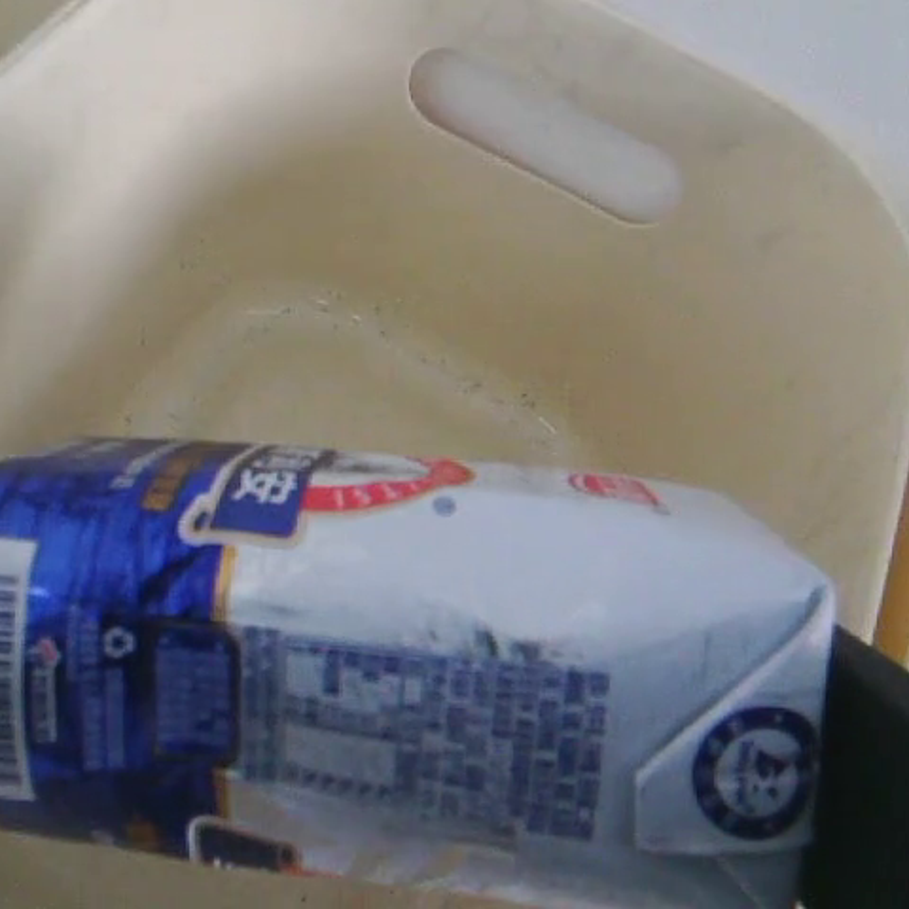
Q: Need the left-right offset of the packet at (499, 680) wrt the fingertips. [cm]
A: Roughly 1.2 centimeters right.
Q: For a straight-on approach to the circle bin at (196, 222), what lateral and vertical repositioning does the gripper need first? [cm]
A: Go 4.7 centimeters left and 3.1 centimeters up.
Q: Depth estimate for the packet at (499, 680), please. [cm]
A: Depth: 8.6 centimeters.
